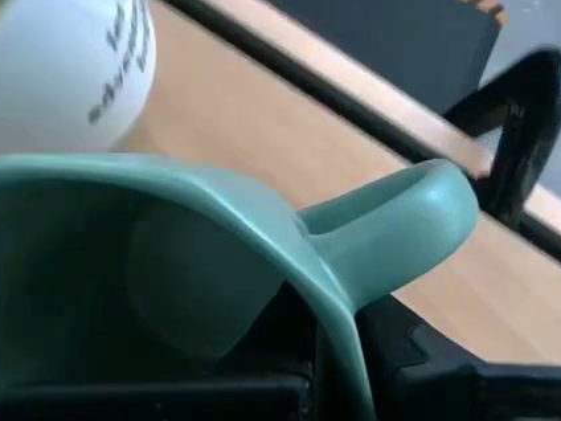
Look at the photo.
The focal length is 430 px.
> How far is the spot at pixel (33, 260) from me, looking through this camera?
Looks like 9.7 cm.
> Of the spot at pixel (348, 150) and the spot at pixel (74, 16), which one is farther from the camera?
Farther: the spot at pixel (348, 150)
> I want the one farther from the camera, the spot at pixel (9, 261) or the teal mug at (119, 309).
The teal mug at (119, 309) is farther.
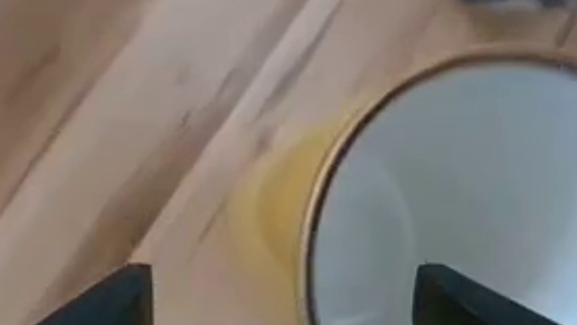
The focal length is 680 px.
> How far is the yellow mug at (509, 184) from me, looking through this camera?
Looks like 15.4 cm.
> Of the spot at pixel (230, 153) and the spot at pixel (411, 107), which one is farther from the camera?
Farther: the spot at pixel (230, 153)
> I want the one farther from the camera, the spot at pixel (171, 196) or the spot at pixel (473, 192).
The spot at pixel (171, 196) is farther.
